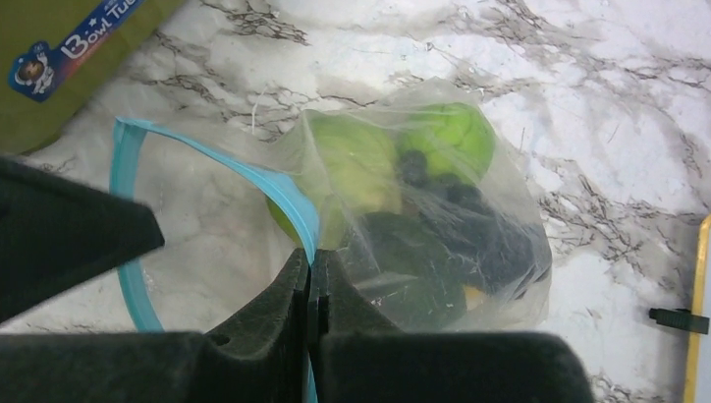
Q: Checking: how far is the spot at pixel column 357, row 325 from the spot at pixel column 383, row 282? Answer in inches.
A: about 5.9 inches
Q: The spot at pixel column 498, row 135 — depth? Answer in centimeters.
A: about 36.5 centimeters
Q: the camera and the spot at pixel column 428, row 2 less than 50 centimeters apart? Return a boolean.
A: true
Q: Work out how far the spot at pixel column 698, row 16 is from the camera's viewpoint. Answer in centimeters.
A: about 40.2 centimeters
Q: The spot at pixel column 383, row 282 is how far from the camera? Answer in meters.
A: about 0.229 meters
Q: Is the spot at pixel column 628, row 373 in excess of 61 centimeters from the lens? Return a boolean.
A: false
